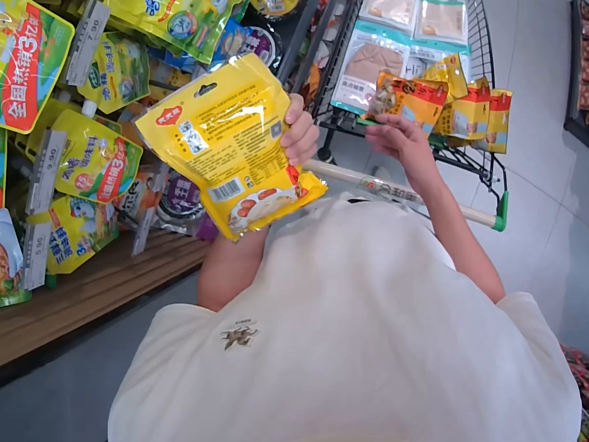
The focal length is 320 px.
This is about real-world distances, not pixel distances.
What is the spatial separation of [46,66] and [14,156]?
0.285 metres

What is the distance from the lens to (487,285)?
1.315 feet

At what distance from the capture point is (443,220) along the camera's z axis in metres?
0.457

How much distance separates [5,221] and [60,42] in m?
0.223

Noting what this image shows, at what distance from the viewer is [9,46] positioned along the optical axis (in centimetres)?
15.3

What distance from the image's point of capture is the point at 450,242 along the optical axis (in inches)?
17.44

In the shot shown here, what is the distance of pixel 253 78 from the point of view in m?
0.324

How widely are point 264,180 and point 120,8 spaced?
0.299 metres

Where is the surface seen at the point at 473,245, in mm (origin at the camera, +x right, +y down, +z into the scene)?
(281, 41, 434)

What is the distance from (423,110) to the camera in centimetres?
74.6

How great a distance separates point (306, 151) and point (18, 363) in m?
0.487

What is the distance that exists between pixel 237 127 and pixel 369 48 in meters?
0.757

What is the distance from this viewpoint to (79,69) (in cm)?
25.7

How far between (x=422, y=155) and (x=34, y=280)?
60.3 centimetres

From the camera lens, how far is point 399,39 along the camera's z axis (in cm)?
87.0

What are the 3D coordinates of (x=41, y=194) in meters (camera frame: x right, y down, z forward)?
(-0.290, -0.027, 0.278)

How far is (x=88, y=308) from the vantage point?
1.448ft

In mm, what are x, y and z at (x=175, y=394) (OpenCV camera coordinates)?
(-88, 139, 209)
